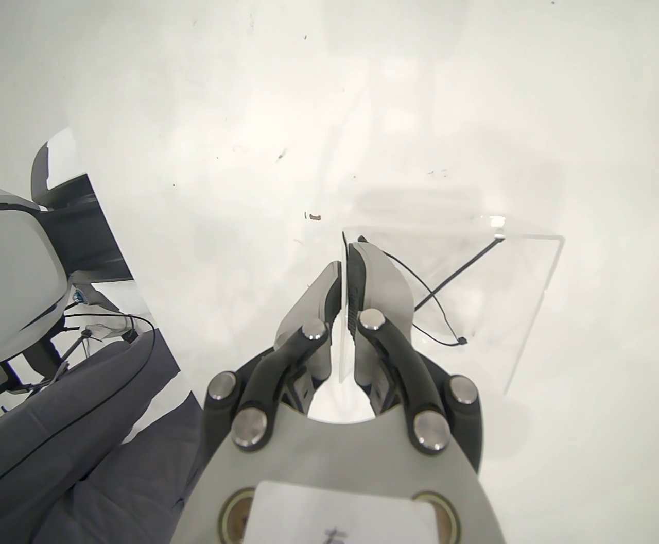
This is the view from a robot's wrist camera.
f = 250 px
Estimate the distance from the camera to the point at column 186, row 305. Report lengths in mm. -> 226 mm
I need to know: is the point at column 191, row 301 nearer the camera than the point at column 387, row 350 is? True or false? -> False
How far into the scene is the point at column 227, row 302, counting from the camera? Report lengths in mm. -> 209 mm
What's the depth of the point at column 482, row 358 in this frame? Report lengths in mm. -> 165 mm
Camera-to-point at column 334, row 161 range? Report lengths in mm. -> 143 mm
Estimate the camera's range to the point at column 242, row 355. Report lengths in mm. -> 228 mm
